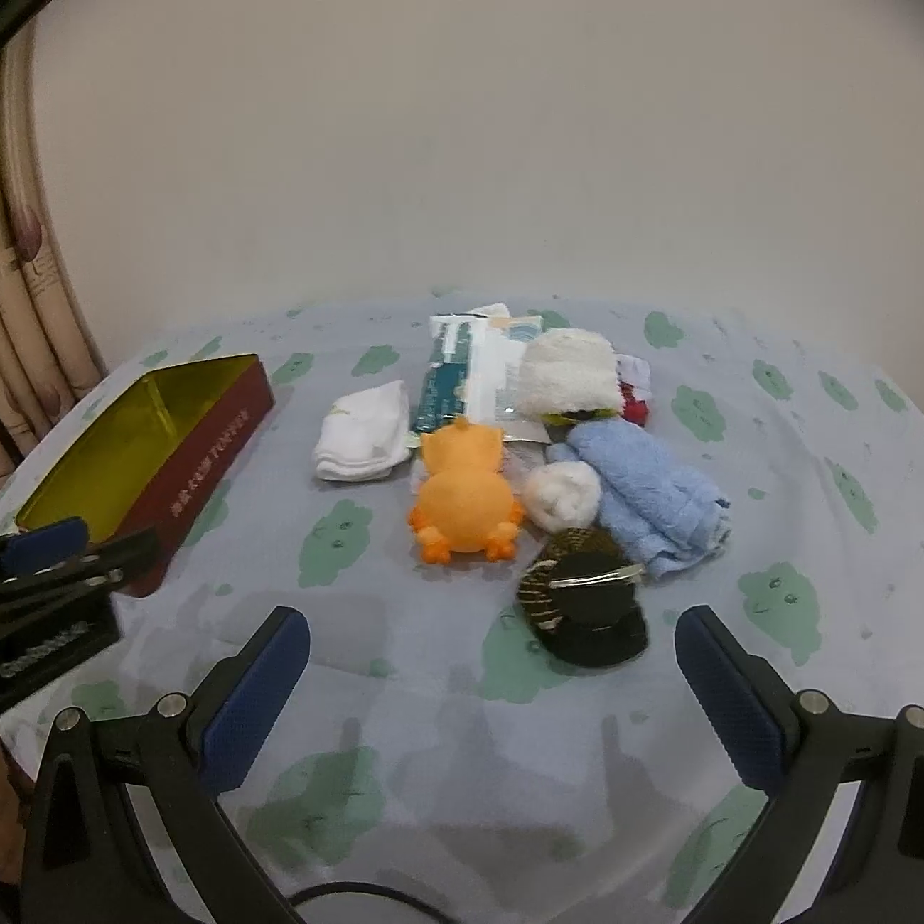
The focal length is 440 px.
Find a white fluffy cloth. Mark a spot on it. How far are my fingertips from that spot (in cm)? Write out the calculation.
Where the fingertips would meet: at (496, 602), depth ≈ 12.9 cm
White fluffy cloth: at (560, 492), depth ≈ 22.3 cm
Forward = object depth - fingertip depth = 22.3 - 12.9 = 9.4 cm
Right of the fingertips ≈ 3.3 cm
Down from the fingertips ≈ -3.1 cm
Distance = sqrt(forward^2 + right^2 + down^2) = sqrt(9.4^2 + 3.3^2 + (-3.1)^2) = 10.4 cm
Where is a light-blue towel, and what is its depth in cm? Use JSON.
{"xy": [663, 511], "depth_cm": 20.6}
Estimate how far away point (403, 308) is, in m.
0.500
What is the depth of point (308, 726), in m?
0.162
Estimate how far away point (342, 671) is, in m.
0.184
